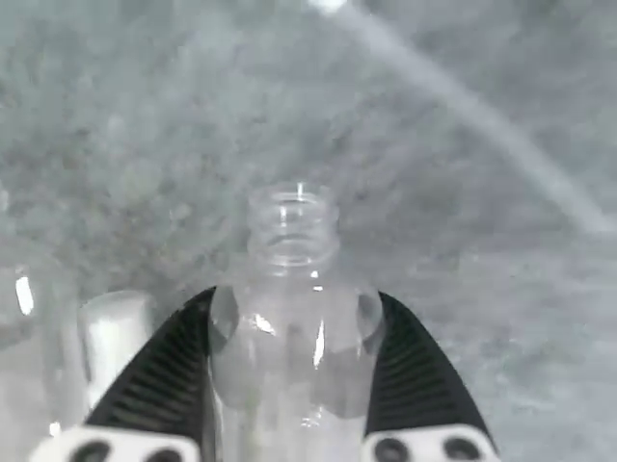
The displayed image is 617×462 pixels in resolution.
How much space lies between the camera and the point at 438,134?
13.5 cm

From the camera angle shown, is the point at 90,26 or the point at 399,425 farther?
the point at 90,26

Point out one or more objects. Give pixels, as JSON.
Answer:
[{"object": "clear uncapped bottle", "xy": [290, 279]}]

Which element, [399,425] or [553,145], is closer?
[399,425]

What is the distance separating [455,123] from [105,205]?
0.353 feet

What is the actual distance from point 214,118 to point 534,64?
97 millimetres

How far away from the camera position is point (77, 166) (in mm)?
123

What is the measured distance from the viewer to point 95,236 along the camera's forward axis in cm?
13.0

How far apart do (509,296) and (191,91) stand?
0.414 feet

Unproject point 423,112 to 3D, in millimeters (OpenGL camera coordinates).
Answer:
(32, 36, -132)

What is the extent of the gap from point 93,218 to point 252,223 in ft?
0.152

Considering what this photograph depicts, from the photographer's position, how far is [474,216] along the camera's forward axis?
5.70 inches

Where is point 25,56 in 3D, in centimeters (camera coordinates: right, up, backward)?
(-7.6, 4.6, -11.3)

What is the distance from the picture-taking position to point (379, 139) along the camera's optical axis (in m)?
0.132

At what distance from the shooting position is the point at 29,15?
111mm

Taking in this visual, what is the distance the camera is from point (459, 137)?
13.6 cm

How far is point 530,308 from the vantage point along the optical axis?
0.522ft
